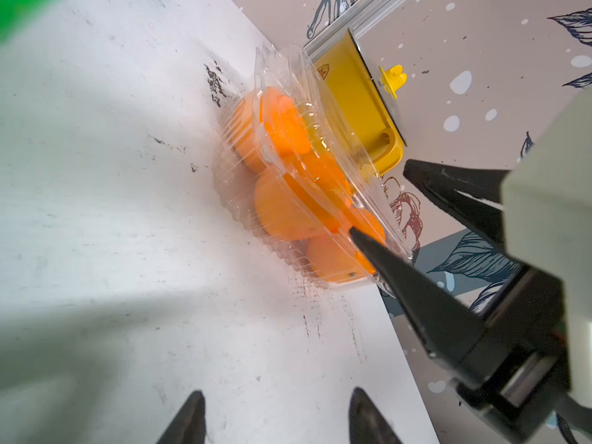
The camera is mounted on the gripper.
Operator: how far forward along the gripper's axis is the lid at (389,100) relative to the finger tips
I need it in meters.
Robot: 0.356 m.
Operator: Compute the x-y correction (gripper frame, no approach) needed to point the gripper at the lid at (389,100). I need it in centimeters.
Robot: 14.7 cm to the right, 5.4 cm up.
